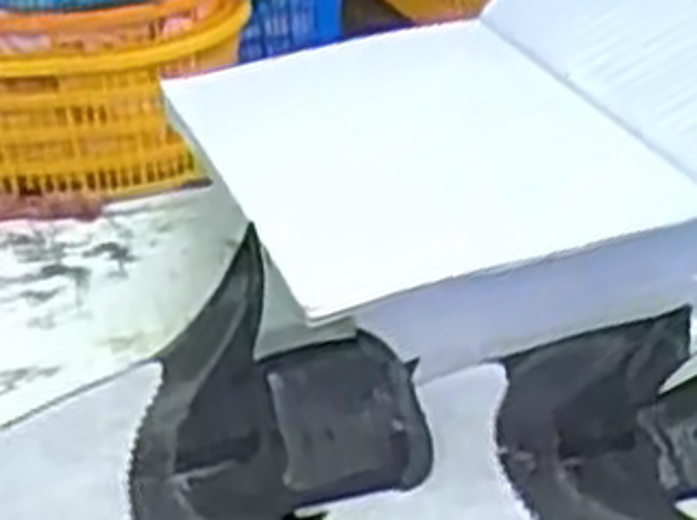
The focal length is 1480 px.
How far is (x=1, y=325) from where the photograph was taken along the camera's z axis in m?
0.624

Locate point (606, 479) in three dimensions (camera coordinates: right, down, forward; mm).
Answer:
(80, 69, 457)

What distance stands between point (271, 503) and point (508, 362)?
124 millimetres

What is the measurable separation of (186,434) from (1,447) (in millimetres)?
73

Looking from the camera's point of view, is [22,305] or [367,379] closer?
[367,379]

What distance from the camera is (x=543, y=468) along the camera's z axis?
47.3 cm

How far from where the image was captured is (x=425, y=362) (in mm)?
554

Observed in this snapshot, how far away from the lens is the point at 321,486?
482 millimetres

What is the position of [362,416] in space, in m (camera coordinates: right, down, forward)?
(0.005, 0.053, 0.503)

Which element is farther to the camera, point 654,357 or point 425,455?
point 654,357

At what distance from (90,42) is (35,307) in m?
1.263

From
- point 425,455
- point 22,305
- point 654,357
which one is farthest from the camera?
point 22,305

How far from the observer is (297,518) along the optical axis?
468mm

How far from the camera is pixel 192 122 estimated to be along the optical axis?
69.5cm

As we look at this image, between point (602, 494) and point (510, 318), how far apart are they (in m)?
0.119

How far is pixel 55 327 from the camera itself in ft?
2.036

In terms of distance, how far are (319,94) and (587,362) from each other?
0.214 meters

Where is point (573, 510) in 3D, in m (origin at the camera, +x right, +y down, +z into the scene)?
(0.067, 0.075, 0.439)

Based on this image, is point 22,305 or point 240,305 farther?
point 22,305

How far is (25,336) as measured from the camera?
2.020ft

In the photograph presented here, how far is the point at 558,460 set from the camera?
1.558 ft

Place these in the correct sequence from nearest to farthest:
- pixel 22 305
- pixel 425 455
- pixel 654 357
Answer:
pixel 425 455 → pixel 654 357 → pixel 22 305

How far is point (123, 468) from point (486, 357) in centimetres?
13.9
